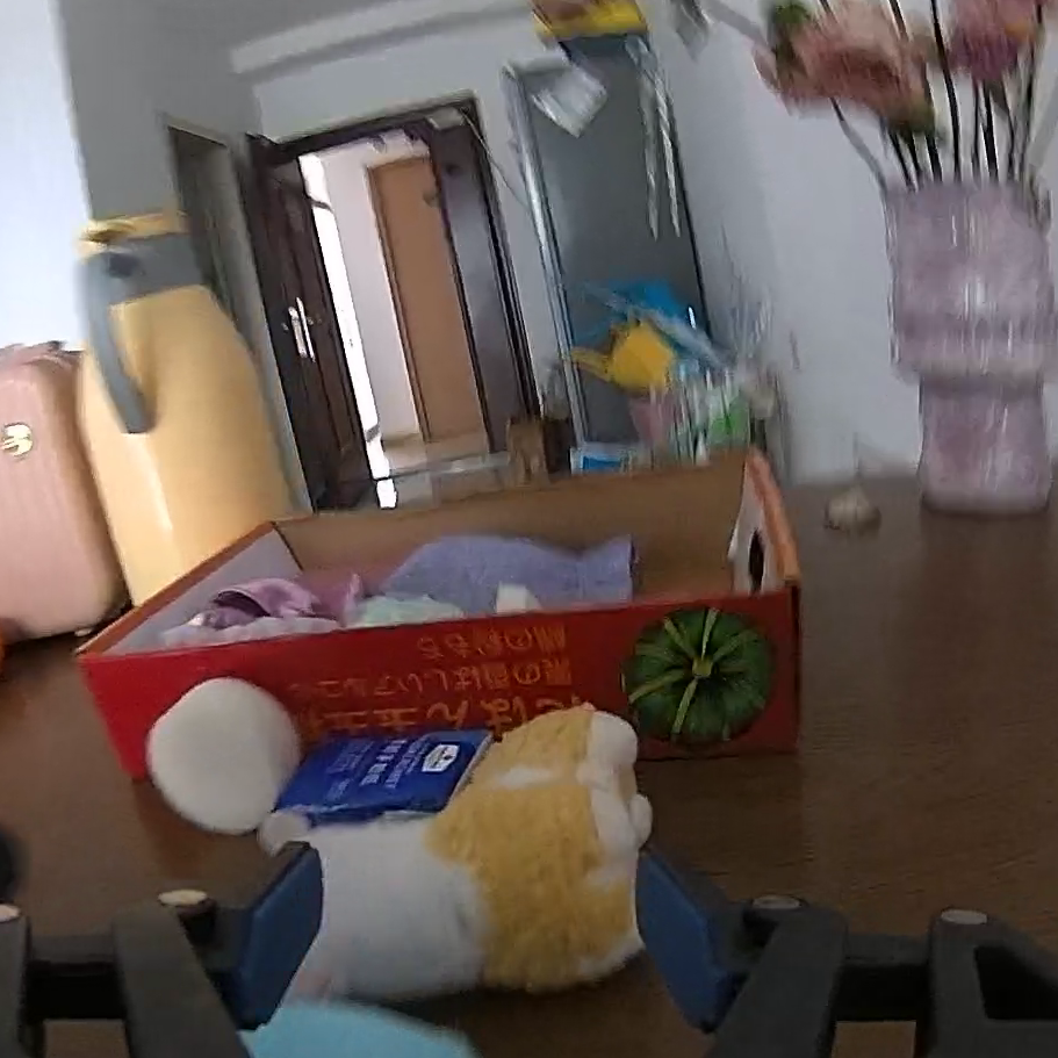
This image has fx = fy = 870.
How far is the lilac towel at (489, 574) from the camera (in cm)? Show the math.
Actual size ≈ 13.7 cm
Opposite edges: (391, 574), (632, 574)
Apparent size = 632 − 391 = 241 px
Depth = focal length × actual size ÷ apparent size = 870 × 13.7 ÷ 241 = 49.5 cm
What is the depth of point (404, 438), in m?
5.20
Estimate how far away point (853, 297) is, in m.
1.35
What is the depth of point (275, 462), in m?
0.63
